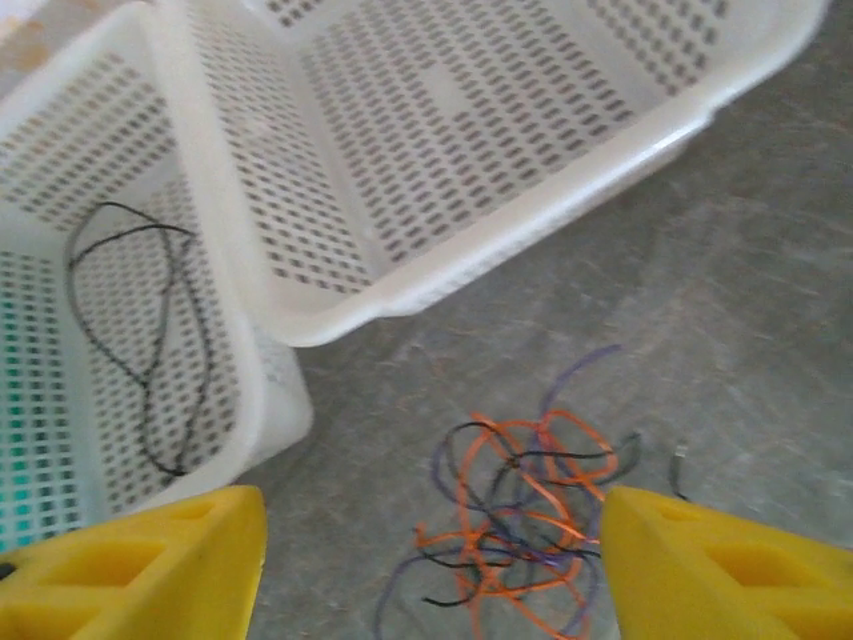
Prompt: I'm the arm. In my wrist camera, how far is the white perforated plastic basket at pixel column 380, row 147 above or below where I'm pointing? Round it. Spell it out.
Response: up two centimetres

Prompt: How far must I push the gripper forward so the fingertips line up with the white perforated plastic basket at pixel column 380, row 147? Round it. Spell it out.
Response: thirty-one centimetres

Prompt: How much left-right adjustment before the fingers are lined up with the white perforated plastic basket at pixel column 380, row 147? Round it. Spell it out.
Response: left four centimetres

